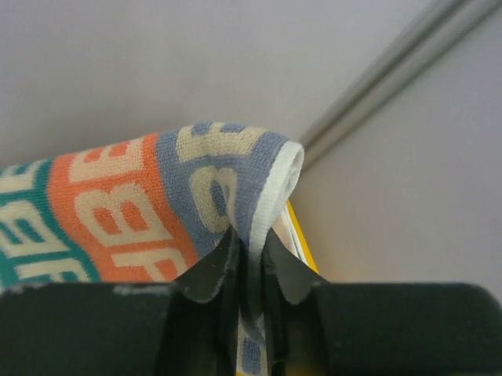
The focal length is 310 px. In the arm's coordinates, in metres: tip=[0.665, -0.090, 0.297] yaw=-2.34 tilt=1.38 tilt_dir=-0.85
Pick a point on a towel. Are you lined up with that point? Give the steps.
Towel: at (133, 211)
Where the gripper would land, going straight down: (250, 231)
Error right in the image ~ -0.054 m
Error up in the image ~ 0.013 m
Image right, in the arm's axes = (cos(yaw), sin(yaw)) = (cos(-2.34), sin(-2.34)) = (-0.696, -0.718)
Image up, in the arm's axes = (-sin(yaw), cos(yaw)) = (0.718, -0.696)
Move = error right * image right + error up * image up = -0.054 * (-0.696, -0.718) + 0.013 * (0.718, -0.696) = (0.047, 0.030) m
New position = tip + move = (0.665, -0.090) + (0.047, 0.030) = (0.712, -0.060) m
Length of the move = sqrt(0.047**2 + 0.030**2) = 0.056 m
Lined up (within 0.02 m)? 0.056 >= 0.02, so no
